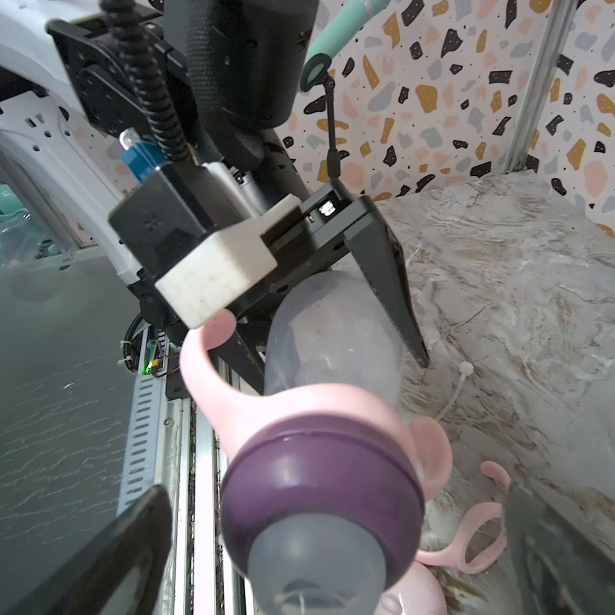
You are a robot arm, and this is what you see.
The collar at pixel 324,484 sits 0.015 m from the gripper's fingertips.
